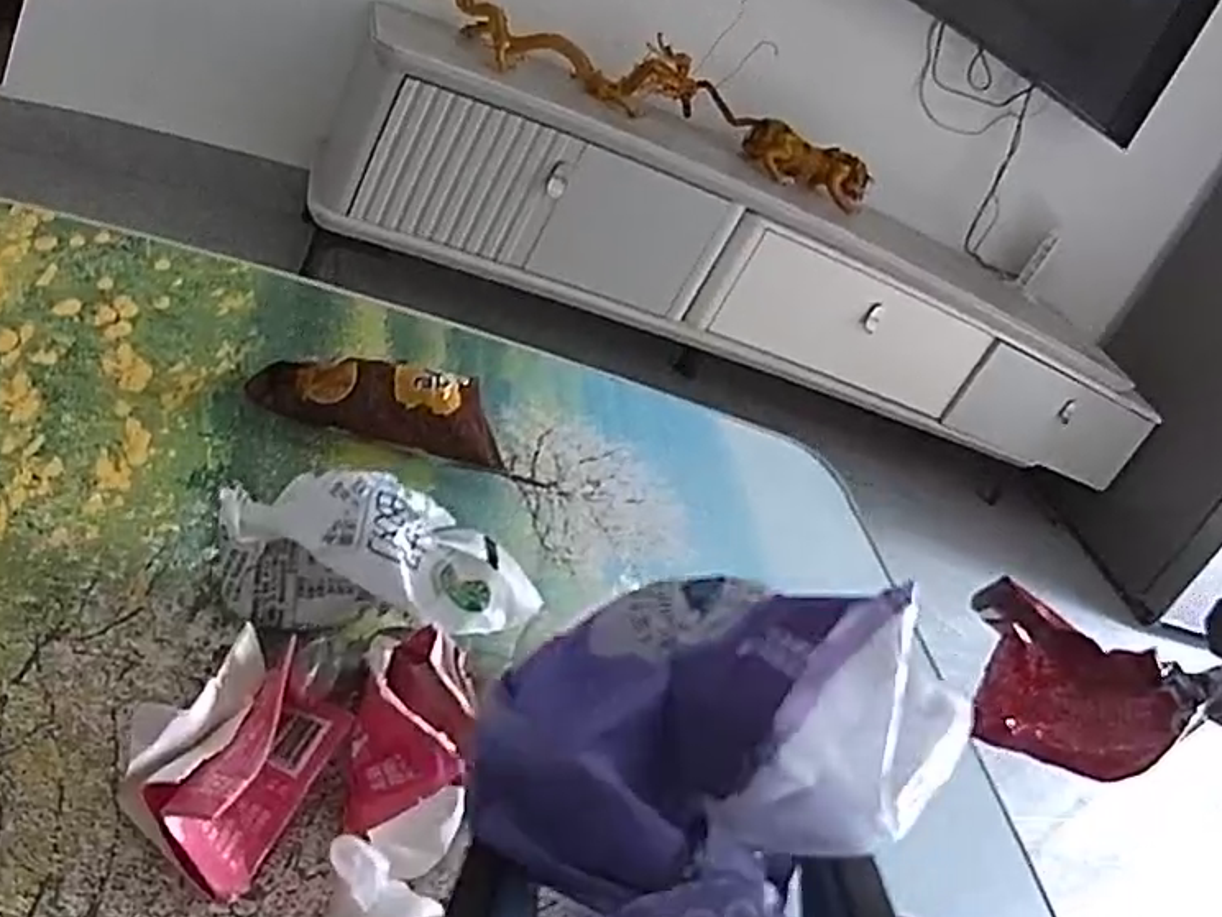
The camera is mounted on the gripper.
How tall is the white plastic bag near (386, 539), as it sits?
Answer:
~59 mm
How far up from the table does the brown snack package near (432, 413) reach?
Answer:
~35 mm
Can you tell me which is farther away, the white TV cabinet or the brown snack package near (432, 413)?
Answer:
the white TV cabinet
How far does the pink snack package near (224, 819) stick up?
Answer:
~32 mm
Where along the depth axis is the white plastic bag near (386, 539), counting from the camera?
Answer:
~295 mm
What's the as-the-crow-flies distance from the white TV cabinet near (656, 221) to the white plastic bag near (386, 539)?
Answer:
~1350 mm
